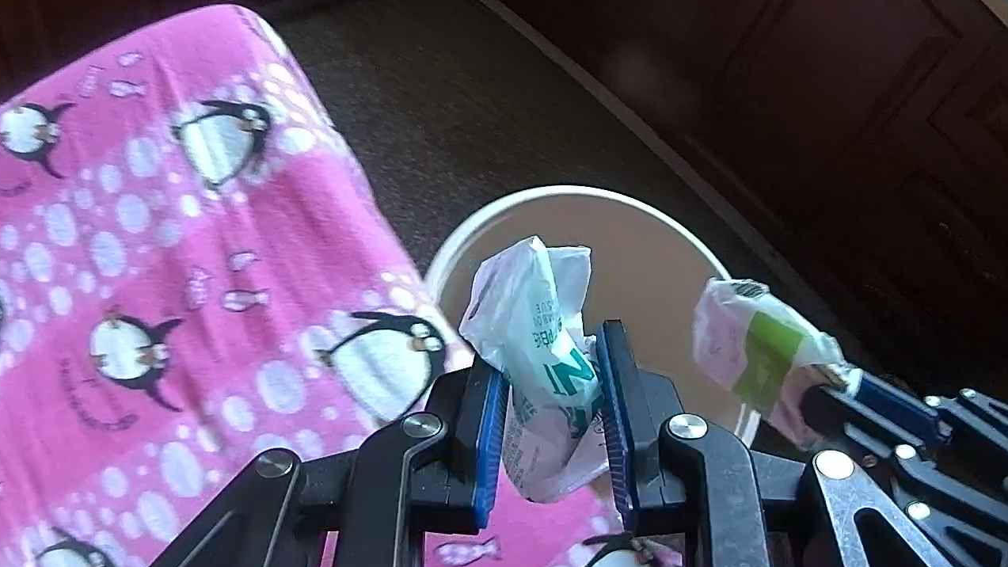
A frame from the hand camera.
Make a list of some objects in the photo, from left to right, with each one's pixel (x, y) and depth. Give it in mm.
- white tissue: [523, 317]; 101 mm
- round white bin: [650, 272]; 443 mm

